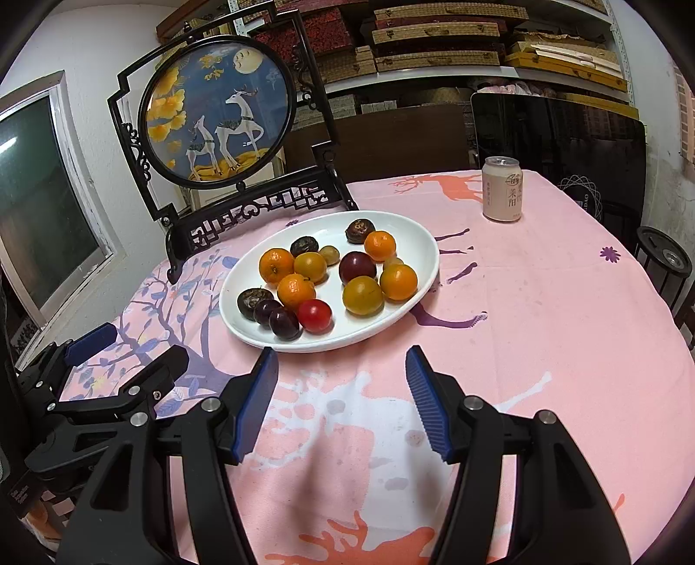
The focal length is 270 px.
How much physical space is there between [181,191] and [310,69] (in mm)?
1330

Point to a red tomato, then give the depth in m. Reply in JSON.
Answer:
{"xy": [314, 315], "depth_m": 0.239}

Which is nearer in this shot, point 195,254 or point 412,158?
point 195,254

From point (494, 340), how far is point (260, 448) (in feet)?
0.697

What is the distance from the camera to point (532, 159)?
2.643 ft

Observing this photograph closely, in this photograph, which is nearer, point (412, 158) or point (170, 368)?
point (170, 368)

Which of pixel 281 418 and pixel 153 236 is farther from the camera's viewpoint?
pixel 153 236

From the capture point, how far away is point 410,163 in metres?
1.038

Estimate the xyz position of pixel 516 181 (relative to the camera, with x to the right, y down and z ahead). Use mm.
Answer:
(243, -143, 299)

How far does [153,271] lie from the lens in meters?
0.501

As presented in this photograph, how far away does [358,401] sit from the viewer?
19.3cm

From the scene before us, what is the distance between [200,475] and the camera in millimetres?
46

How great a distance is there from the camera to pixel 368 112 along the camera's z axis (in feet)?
3.263

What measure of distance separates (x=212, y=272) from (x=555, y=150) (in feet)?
4.174

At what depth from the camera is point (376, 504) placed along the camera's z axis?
12.6 cm

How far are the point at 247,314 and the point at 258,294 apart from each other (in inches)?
1.02

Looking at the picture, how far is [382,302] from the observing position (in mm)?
261

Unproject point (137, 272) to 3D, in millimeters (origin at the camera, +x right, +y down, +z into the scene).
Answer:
(-1066, -58, 1082)
